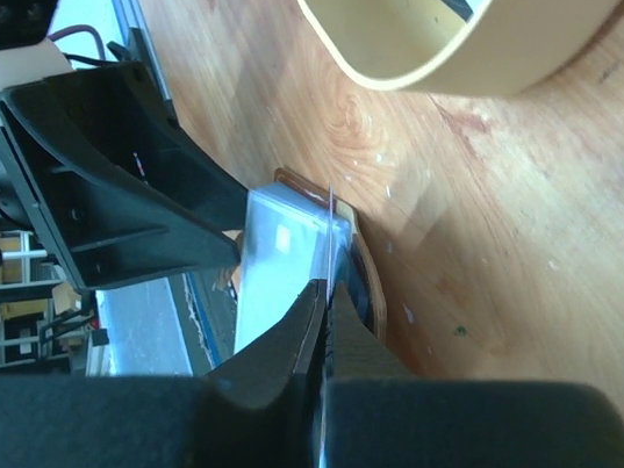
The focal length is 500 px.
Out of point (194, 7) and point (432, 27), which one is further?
point (194, 7)

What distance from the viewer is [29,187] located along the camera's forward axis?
239 millimetres

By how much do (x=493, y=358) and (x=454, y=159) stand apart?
0.06 m

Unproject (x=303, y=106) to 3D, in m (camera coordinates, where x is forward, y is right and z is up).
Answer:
(0.243, -0.004, 0.062)

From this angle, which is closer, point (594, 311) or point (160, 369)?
point (594, 311)

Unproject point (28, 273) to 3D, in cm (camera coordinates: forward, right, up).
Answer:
(439.0, -238.6, -33.2)

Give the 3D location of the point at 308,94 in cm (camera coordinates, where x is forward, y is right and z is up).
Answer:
(24.0, -0.1, 6.7)

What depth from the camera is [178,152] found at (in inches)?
10.77

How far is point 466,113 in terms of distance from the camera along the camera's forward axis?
0.502ft

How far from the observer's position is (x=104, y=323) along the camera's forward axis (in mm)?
856

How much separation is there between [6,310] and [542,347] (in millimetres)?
5501

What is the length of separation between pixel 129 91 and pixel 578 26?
23.1 cm

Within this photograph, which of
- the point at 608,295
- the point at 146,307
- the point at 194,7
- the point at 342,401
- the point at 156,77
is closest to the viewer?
the point at 342,401

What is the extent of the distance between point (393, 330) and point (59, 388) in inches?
6.51

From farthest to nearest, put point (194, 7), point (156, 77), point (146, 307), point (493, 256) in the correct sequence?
point (146, 307) → point (156, 77) → point (194, 7) → point (493, 256)

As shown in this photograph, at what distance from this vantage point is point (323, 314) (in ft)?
0.37

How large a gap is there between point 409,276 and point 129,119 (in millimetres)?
182

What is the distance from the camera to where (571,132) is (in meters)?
0.12

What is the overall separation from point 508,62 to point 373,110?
0.297 ft

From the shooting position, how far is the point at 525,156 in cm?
13.5

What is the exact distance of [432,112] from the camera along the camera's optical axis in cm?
16.6

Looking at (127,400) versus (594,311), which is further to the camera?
(594,311)

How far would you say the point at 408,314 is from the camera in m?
0.18
